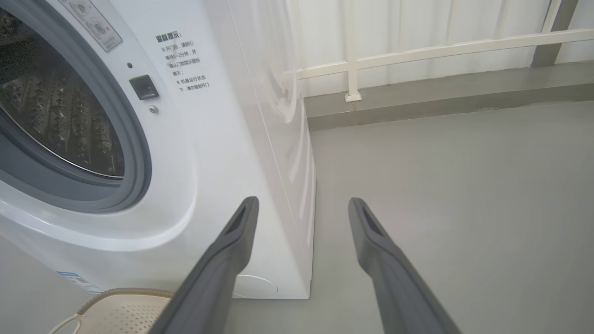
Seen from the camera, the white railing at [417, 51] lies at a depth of 95.5 cm.
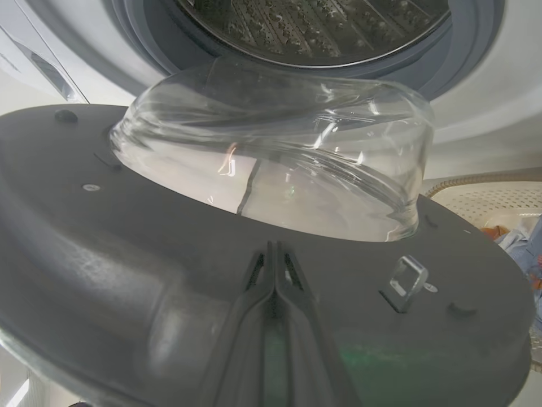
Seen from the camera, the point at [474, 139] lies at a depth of 38.0 cm.
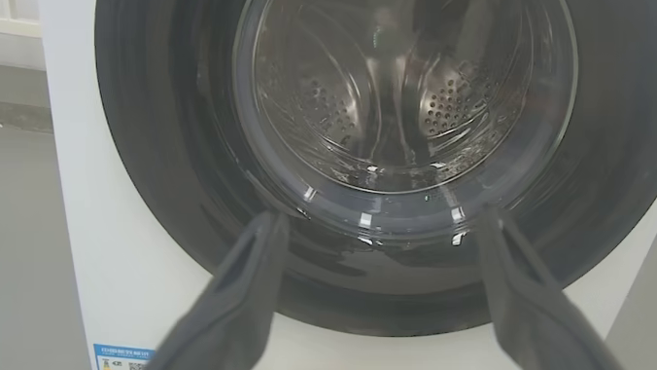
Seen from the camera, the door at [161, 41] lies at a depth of 38.3 cm.
